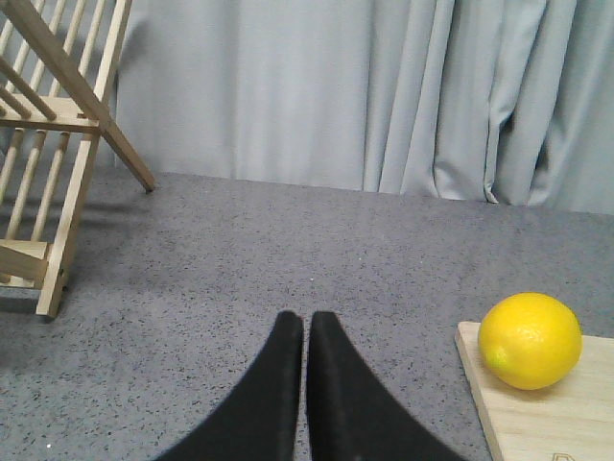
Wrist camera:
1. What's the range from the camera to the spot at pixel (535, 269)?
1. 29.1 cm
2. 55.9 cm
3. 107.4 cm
2
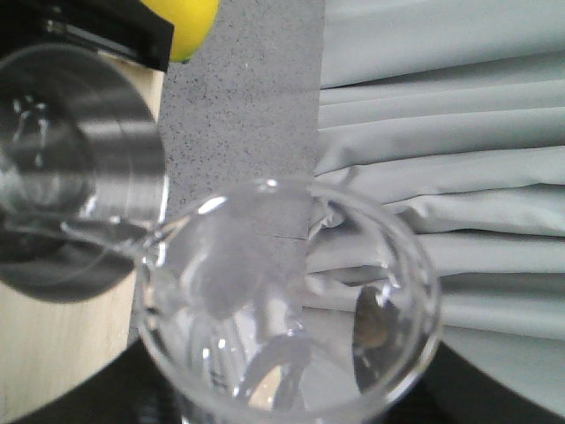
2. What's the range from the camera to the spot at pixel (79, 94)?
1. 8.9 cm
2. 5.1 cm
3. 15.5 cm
1
